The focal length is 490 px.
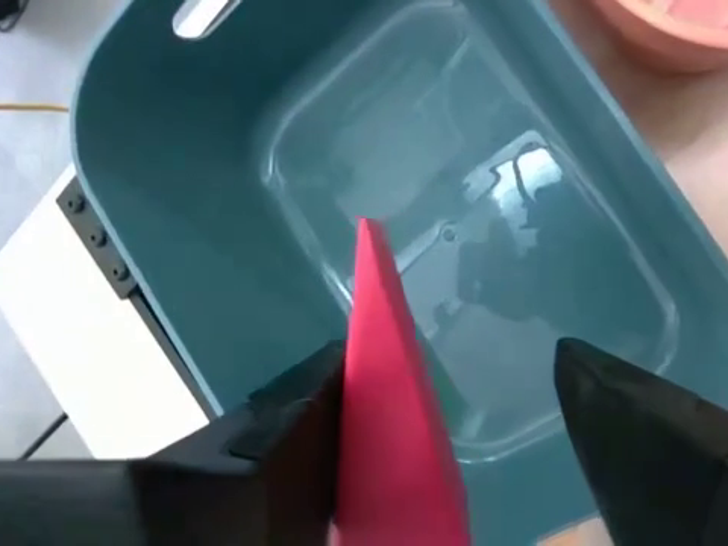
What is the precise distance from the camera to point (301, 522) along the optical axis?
0.240 ft

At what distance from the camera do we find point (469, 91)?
0.618ft

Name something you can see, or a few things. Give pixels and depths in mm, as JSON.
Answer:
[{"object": "red block", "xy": [375, 349], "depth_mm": 88}, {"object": "teal tray", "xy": [147, 182], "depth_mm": 176}]

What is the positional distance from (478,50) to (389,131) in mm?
46

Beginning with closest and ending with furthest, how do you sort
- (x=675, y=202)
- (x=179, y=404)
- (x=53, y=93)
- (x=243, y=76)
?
(x=675, y=202) < (x=243, y=76) < (x=179, y=404) < (x=53, y=93)

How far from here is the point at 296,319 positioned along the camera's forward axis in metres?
0.199

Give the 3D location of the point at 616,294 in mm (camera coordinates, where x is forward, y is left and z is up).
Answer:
(174, -94, -8)

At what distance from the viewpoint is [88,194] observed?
0.529ft

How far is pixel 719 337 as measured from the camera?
15.1 centimetres

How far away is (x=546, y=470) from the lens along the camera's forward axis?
17.6 cm

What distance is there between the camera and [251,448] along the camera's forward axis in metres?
0.062

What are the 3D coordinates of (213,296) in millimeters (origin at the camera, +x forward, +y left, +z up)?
(176, 52, -8)

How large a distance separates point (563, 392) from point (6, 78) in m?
1.893

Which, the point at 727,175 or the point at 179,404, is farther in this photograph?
the point at 179,404

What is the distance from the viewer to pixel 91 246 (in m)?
0.280

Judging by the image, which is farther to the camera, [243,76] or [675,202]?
[243,76]

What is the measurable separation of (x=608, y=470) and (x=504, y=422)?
12.3 centimetres
